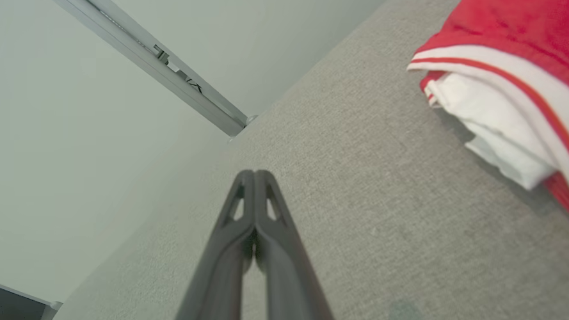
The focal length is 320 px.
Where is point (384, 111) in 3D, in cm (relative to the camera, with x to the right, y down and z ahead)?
(7.4, -3.7, 24.2)

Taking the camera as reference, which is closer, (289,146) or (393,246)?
(393,246)

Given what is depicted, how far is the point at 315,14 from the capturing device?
0.634 metres

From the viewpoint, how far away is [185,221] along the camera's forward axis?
14.68 inches

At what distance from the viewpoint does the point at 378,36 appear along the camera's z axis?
32.3 centimetres

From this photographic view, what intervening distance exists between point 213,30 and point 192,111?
187 mm

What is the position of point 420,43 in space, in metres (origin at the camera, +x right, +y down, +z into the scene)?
(0.109, -0.093, 0.261)

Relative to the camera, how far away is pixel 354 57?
12.99 inches

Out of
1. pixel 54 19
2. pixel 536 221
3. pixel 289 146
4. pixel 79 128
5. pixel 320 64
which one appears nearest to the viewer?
pixel 536 221

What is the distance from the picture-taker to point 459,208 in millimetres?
165

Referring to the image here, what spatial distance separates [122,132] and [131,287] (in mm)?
451

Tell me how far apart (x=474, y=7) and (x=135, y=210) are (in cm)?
88.3

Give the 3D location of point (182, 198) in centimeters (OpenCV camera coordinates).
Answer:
(-14.3, 5.3, 43.2)

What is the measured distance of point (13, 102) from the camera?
2.078 feet

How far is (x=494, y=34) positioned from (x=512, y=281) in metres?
0.109

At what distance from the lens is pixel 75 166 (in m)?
0.743

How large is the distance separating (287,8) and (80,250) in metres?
0.904

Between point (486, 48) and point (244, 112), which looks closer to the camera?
point (486, 48)

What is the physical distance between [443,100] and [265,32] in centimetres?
54.9

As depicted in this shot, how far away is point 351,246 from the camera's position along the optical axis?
19.3 cm

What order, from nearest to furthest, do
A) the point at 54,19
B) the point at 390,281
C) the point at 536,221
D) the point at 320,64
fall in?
1. the point at 536,221
2. the point at 390,281
3. the point at 320,64
4. the point at 54,19

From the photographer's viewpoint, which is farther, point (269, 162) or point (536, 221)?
point (269, 162)

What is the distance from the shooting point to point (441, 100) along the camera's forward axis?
159 mm
